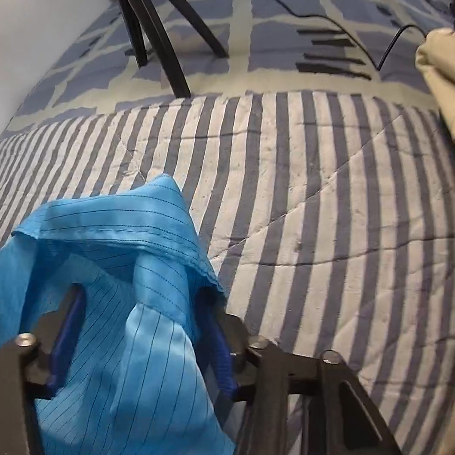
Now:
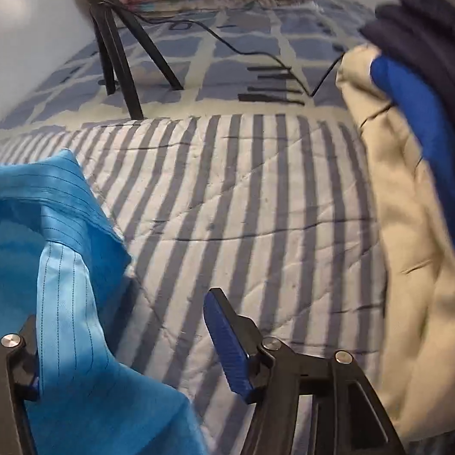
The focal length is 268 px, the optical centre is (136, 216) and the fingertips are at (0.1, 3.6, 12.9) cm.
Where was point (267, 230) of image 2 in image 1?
[360, 250]
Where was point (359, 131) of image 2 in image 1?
[448, 128]
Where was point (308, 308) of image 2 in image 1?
[395, 344]
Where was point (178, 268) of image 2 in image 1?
[264, 302]
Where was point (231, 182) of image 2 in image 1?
[316, 185]
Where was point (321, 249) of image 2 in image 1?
[412, 273]
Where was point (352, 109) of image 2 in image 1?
[440, 101]
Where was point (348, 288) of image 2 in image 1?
[431, 318]
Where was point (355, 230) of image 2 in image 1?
[442, 250]
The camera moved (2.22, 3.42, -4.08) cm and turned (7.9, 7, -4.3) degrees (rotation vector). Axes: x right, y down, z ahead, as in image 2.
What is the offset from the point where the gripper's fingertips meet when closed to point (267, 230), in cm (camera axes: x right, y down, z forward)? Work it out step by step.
Same point in image 1: (360, 250)
Lens distortion: too large to triangulate
Estimated depth ~ 15.7 cm
Right of the camera ~ 8.4 cm
Down from the camera ~ 0.9 cm
From the fingertips = (right, down, depth) - fingertips = (8.4, 0.9, 15.7) - (0.1, 3.6, 12.9) = (8.3, -2.7, 2.8) cm
Between the fingers? no
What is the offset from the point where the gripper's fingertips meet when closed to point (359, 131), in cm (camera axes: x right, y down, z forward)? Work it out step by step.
Same point in image 1: (448, 128)
Lens distortion: large, but it mostly cancels out here
Without the rotation = (448, 128) rotated by (-7.9, -7, 4.3) degrees = (377, 194)
Shift in y = 194 - 131 = 63 px
Pixels from centre = 194 - 216 = -22 px
Depth = (focal length * move down - pixels from centre * move ahead) / shift = (268 * 3.42 - (-22) * (-4.08)) / 63 = (916.56 - 89.76) / 63 = 826.8 / 63 = 13.1 cm
Right of the camera ~ 15.6 cm
Down from the camera ~ -5.9 cm
From the fingertips = (right, down, depth) - fingertips = (15.6, -5.9, 13.1) - (0.1, 3.6, 12.9) = (15.5, -9.5, 0.2) cm
Between the fingers? no
